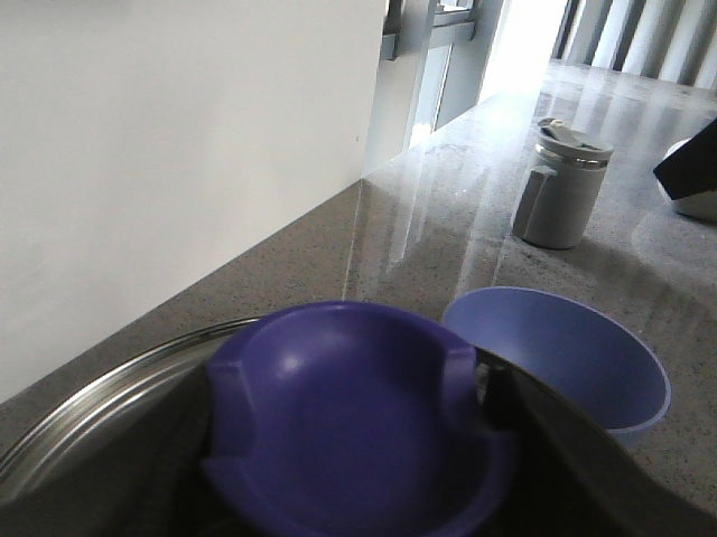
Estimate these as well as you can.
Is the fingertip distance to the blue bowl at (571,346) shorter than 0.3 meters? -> No.
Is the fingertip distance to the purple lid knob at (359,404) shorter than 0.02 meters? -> Yes.
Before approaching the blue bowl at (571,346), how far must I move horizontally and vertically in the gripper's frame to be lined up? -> Right 0.172 meters, down 0.155 meters.
